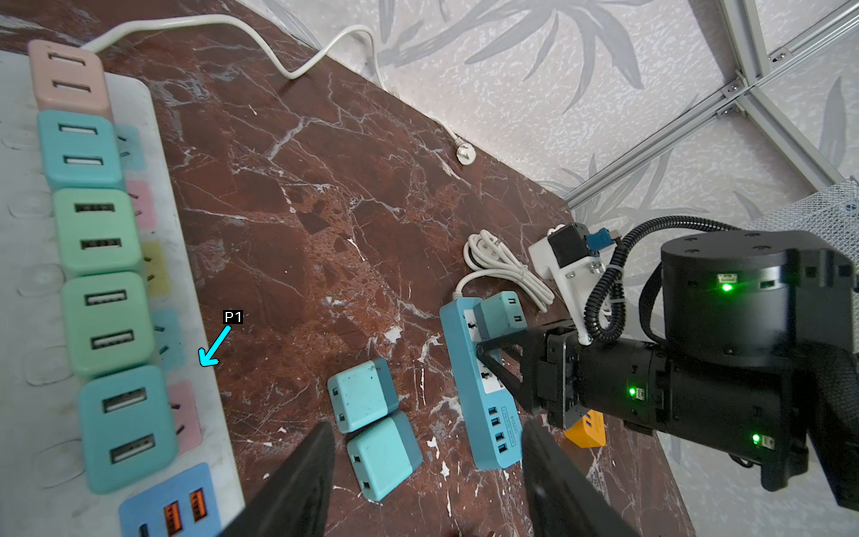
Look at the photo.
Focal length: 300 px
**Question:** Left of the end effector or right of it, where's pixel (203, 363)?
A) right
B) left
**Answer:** B

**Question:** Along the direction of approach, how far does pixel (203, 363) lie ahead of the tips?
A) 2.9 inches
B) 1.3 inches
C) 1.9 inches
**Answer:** A

